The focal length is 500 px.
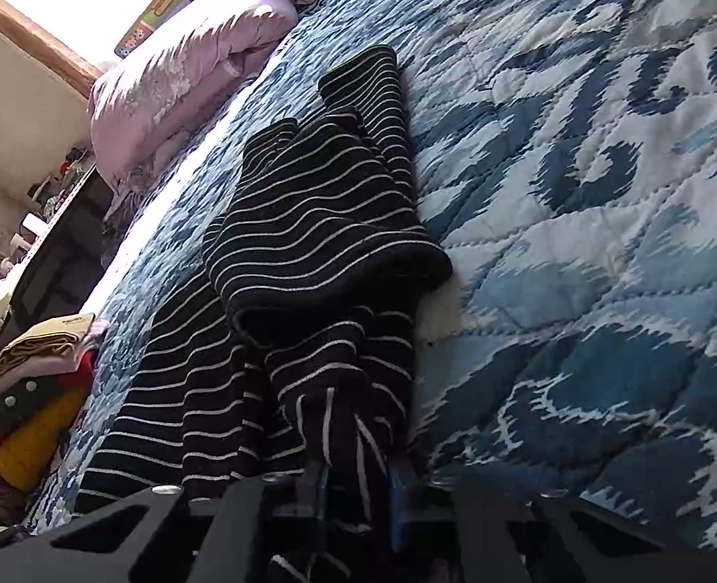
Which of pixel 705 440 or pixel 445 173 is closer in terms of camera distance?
pixel 705 440

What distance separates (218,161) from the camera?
0.715 meters

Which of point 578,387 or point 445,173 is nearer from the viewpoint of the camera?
point 578,387

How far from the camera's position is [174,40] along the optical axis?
3.574 ft

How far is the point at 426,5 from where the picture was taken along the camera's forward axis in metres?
0.438

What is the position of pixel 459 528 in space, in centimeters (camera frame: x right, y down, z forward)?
(1.6, 3.8, 7.3)

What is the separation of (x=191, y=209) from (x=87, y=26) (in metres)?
1.520

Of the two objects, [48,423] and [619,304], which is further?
[48,423]

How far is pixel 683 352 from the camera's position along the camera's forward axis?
106mm

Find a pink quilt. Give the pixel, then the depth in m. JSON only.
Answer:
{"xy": [182, 81], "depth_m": 1.107}

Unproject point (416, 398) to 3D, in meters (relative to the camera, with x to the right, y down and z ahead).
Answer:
(0.019, 0.034, 0.158)

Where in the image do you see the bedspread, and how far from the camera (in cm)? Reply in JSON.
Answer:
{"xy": [666, 221], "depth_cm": 13.1}

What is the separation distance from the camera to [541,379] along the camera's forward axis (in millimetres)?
135

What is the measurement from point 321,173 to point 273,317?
0.289 feet

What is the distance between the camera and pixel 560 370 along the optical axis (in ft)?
0.432

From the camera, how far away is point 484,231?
190 mm

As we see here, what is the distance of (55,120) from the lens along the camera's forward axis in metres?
1.738

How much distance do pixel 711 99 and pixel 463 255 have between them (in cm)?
11.8

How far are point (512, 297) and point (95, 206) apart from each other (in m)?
2.229
